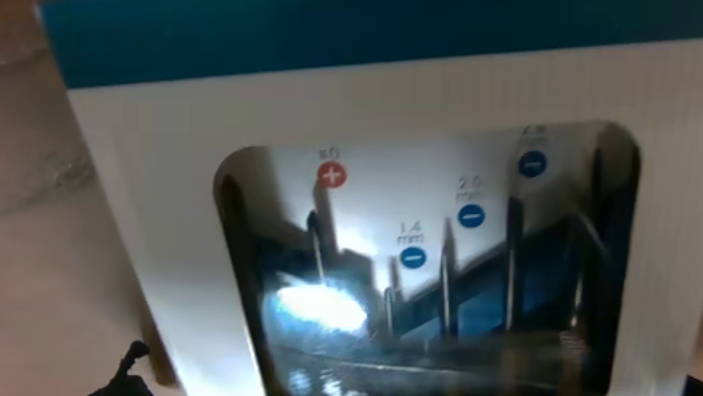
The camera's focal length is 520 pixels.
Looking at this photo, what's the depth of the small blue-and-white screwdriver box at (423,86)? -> Estimated at 54 mm.
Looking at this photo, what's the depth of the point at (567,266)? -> Estimated at 75 mm.
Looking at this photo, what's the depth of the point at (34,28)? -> Estimated at 78 mm.
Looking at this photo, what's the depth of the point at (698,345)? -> Estimated at 93 mm.
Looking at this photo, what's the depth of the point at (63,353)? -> Estimated at 103 mm.
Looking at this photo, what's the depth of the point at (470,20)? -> Estimated at 51 mm.
